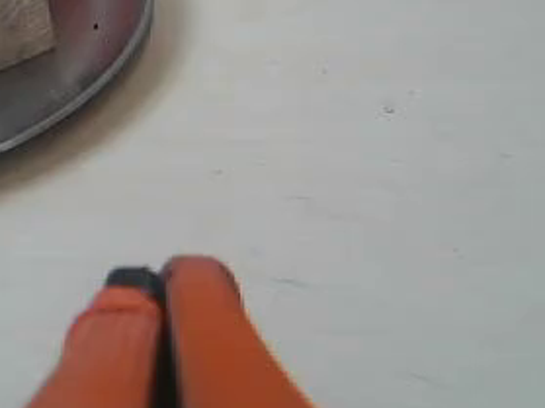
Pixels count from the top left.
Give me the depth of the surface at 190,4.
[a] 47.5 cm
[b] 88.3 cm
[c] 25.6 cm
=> [a]
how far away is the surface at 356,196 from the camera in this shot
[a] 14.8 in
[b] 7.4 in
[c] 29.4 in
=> [a]
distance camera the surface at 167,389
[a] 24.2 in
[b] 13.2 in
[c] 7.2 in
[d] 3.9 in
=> [d]
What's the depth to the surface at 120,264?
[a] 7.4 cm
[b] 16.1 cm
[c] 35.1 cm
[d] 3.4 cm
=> [c]
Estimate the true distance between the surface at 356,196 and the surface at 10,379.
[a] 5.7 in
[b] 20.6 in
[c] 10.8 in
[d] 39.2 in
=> [a]
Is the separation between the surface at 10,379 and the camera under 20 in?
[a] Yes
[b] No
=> [a]
